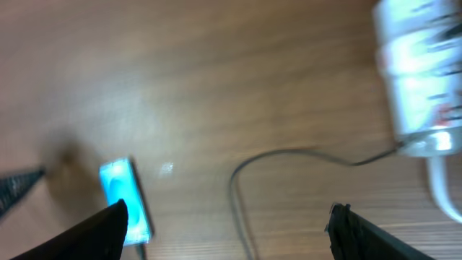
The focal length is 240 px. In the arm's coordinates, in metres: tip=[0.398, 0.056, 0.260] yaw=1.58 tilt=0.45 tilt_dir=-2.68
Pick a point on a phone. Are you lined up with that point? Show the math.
Phone: at (119, 180)
Where the gripper would land: (265, 148)
Offset right in the image ≈ -0.258 m
Offset up in the image ≈ -0.067 m
Image right, in the arm's axes = (cos(yaw), sin(yaw)) = (cos(1.58), sin(1.58)) = (-0.009, 1.000)
Image up, in the arm's axes = (-sin(yaw), cos(yaw)) = (-1.000, -0.009)
Move = offset right · image right + offset up · image up = -0.258 · (-0.009, 1.000) + (-0.067) · (-1.000, -0.009) = (0.069, -0.257) m
New position = tip + move = (0.398, 0.056) + (0.069, -0.257) = (0.467, -0.201) m
Distance to move = √(0.069² + (-0.257)²) = 0.266 m
Lined up (within 0.02 m)? 0.266 ≥ 0.02, so no
